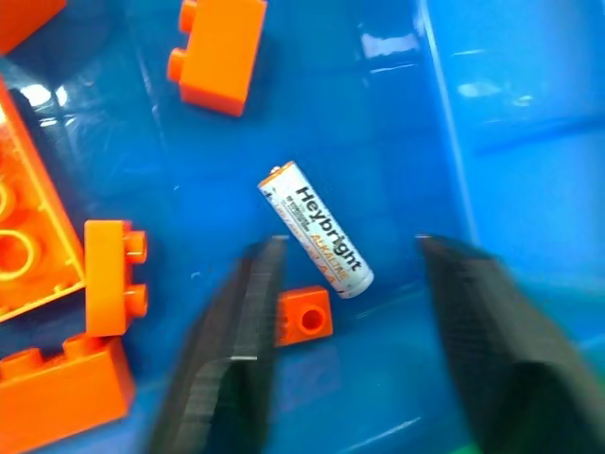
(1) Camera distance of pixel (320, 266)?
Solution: 13.2 cm.
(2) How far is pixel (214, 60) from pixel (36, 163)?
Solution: 6.1 cm.
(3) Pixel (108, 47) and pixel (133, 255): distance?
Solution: 6.9 cm.
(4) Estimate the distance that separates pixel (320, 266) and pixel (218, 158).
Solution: 5.2 cm.
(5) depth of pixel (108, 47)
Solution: 12.0 cm.
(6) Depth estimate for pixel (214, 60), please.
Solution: 11.1 cm.
